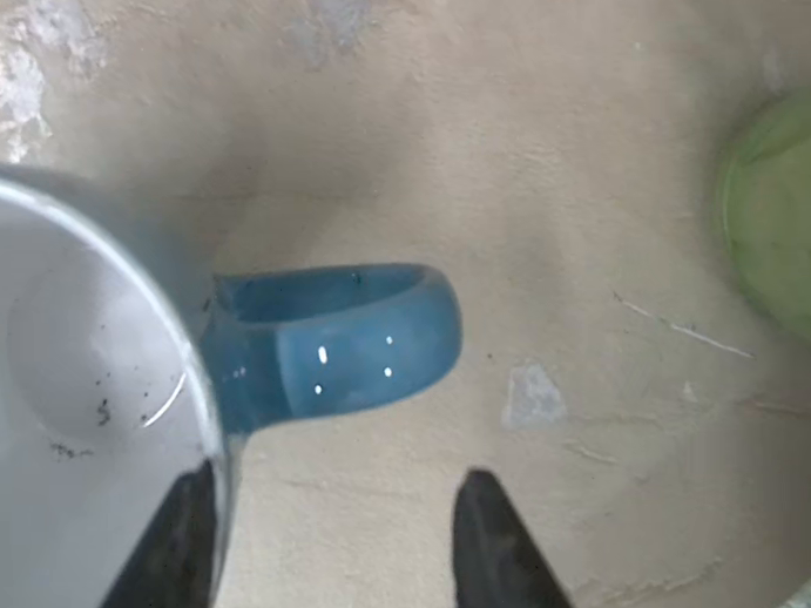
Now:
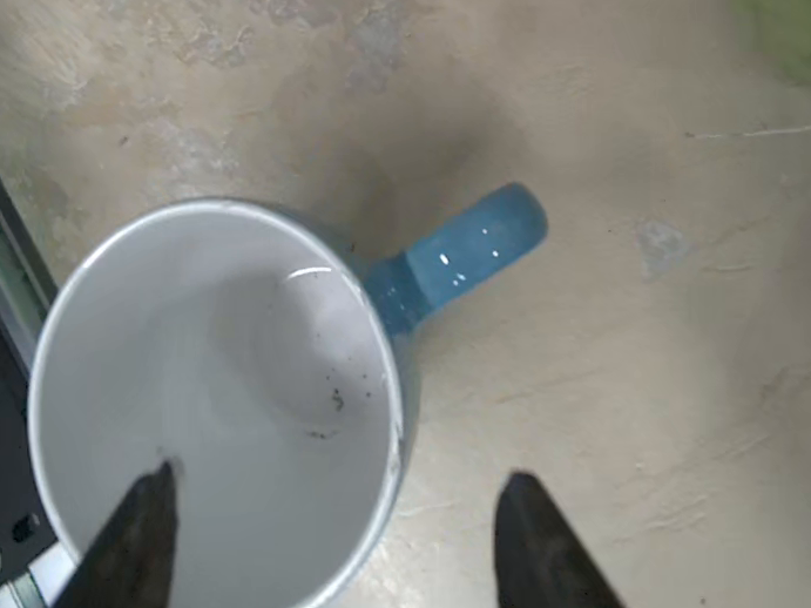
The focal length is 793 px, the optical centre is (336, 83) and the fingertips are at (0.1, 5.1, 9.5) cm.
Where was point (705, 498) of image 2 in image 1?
out of view
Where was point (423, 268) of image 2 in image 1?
[293, 362]
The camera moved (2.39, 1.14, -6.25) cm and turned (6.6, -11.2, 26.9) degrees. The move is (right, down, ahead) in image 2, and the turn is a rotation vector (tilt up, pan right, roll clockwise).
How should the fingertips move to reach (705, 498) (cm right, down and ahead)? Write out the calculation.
In image 1: out of view, so can't triangulate
Estimated depth ~ 23.4 cm
Right of the camera ~ 10.9 cm
Down from the camera ~ 11.4 cm
Offset = (right, down, depth) - fingertips = (10.9, 11.4, 23.4) - (0.1, 5.1, 9.5) = (10.8, 6.3, 13.9) cm
Between the fingers? no
